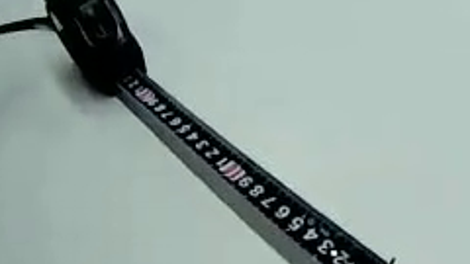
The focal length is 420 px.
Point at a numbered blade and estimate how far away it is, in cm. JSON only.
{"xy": [302, 235], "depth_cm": 19.6}
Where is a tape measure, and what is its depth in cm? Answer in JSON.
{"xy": [85, 16], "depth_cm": 28.1}
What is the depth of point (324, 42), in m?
0.311
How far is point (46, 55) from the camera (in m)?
0.378
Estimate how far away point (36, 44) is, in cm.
39.9
